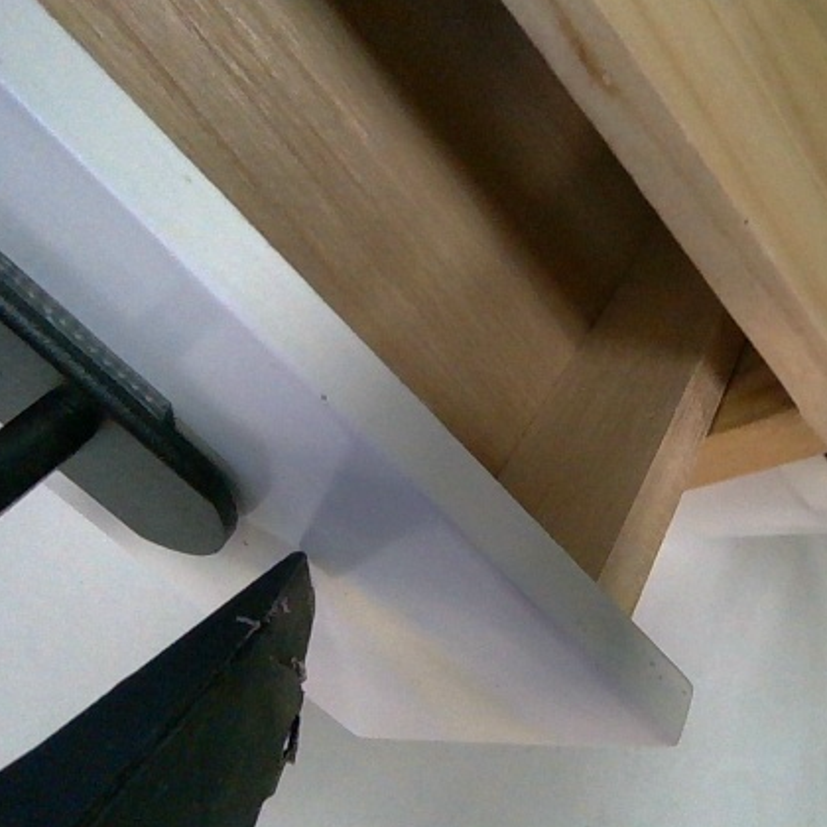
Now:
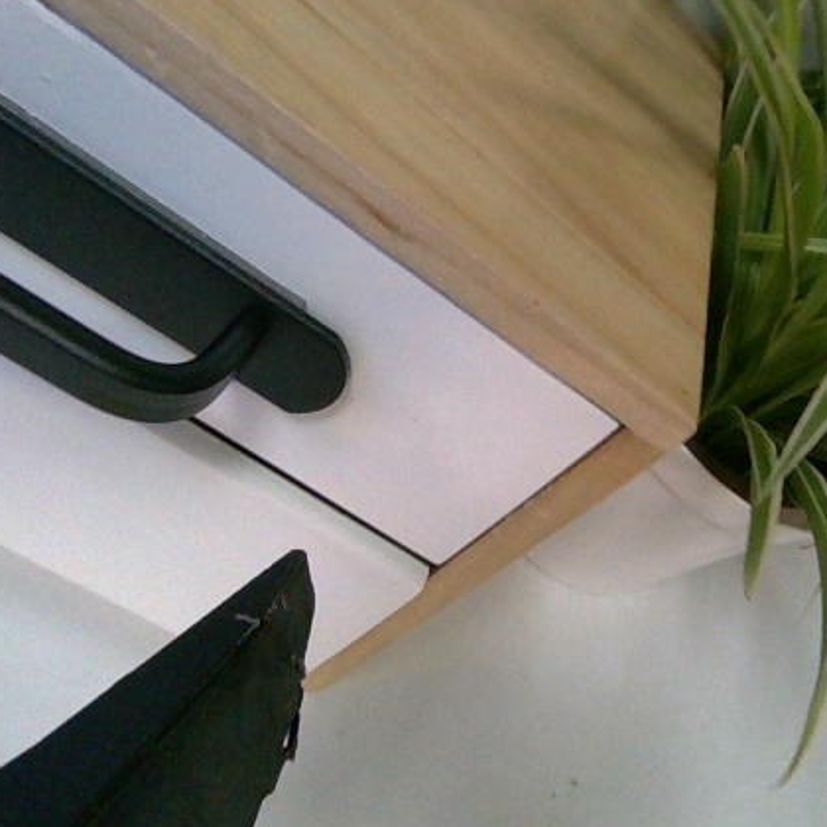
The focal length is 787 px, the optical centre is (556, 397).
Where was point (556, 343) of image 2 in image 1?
[757, 278]
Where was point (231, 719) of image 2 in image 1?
on the gripper
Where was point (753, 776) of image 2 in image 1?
[748, 754]
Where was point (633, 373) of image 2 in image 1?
out of view
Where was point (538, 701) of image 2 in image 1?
hidden
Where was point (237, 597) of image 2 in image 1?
on the gripper
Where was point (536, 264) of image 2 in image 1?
[754, 173]
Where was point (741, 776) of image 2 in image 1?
[737, 751]
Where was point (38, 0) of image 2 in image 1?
out of view
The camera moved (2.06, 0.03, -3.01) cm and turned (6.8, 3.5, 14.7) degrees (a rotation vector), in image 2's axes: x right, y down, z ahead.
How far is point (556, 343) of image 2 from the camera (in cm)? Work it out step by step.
Match in image 1: (757, 278)
Lens distortion: small
Corrected for the turn = (757, 278) rotated by (-6.8, -3.5, -14.7) degrees = (681, 333)
Shift in x = 681 - 556 = 125 px
Pixels from centre = 681 - 556 = 125 px
Depth = (focal length · move right - pixels from centre · move ahead) / shift = (787 · 2.06 - 125 · (-3.01)) / 125 = (1621.22 - (-376.25)) / 125 = 1997.47 / 125 = 16.0 cm
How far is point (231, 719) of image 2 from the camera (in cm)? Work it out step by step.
Match in image 1: it moves with the camera, so can't triangulate
Depth by eye ≈ 7.8 cm
